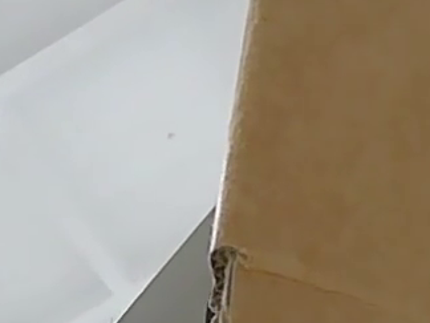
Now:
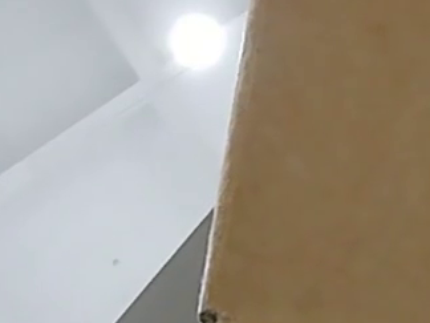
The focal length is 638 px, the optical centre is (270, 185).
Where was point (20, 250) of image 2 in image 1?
[80, 115]
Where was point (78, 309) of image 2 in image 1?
[134, 178]
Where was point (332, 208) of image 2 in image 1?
moved
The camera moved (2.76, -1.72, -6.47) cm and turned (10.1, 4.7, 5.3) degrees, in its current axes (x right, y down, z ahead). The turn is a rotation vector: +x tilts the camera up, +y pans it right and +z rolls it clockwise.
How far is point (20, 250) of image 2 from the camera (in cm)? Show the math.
Match in image 1: (80, 115)
Lens distortion: small
Without the rotation = (80, 115) rotated by (-10.1, -4.7, -5.3) degrees = (21, 248)
Parallax in y = 248 - 250 = -2 px, too small to triangulate
Depth by eye ≈ 360.3 cm
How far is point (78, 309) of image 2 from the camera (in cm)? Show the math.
Match in image 1: (134, 178)
Lens distortion: small
Without the rotation = (134, 178) rotated by (-10.1, -4.7, -5.3) degrees = (81, 308)
Parallax in x = 81 - 78 = 3 px, too small to triangulate
Depth by eye ≈ 373.6 cm
